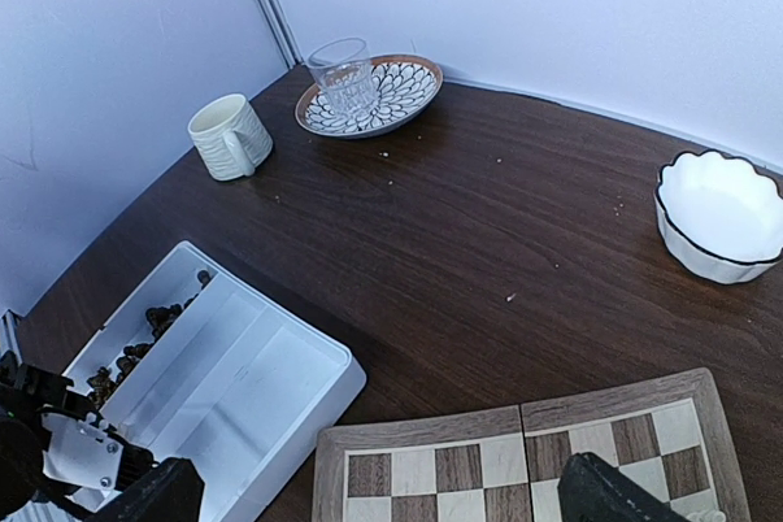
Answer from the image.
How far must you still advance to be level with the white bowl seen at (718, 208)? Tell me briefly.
About 25.7 centimetres.
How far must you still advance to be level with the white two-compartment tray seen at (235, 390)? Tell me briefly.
About 22.2 centimetres.
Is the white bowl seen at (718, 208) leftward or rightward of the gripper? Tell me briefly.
Should be right.
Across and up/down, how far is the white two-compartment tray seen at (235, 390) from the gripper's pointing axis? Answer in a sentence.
You'd move 12.4 centimetres left and 16.9 centimetres down.
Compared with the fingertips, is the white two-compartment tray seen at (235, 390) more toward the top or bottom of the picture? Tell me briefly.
The white two-compartment tray seen at (235, 390) is closer to the top edge than the fingertips.
